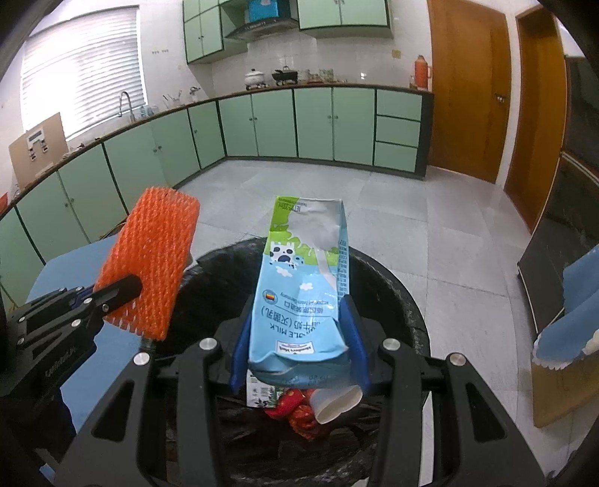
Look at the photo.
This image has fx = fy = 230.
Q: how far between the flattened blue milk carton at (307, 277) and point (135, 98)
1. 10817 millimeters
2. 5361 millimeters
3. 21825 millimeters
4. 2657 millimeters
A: 4. 2657 millimeters
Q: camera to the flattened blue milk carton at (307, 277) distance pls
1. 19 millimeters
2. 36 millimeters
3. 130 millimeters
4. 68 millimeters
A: 3. 130 millimeters
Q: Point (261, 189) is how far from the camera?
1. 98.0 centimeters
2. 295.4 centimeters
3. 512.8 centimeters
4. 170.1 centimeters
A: 4. 170.1 centimeters
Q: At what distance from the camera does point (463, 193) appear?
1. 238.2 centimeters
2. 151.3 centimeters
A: 2. 151.3 centimeters
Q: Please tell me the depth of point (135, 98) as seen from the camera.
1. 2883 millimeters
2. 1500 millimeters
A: 2. 1500 millimeters
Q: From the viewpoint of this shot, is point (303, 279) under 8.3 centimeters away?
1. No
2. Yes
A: 1. No
